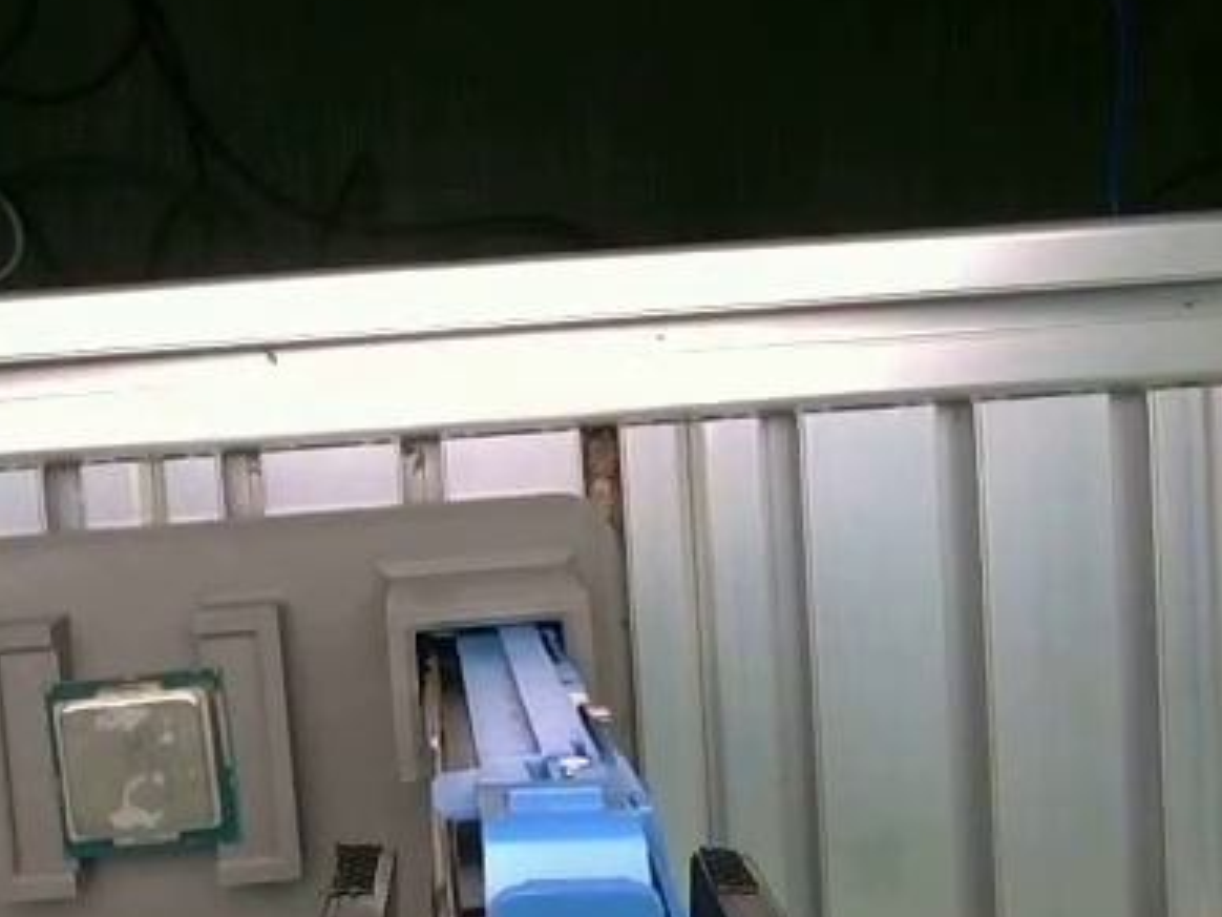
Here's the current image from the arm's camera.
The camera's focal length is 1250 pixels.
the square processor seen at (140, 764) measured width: 3 cm
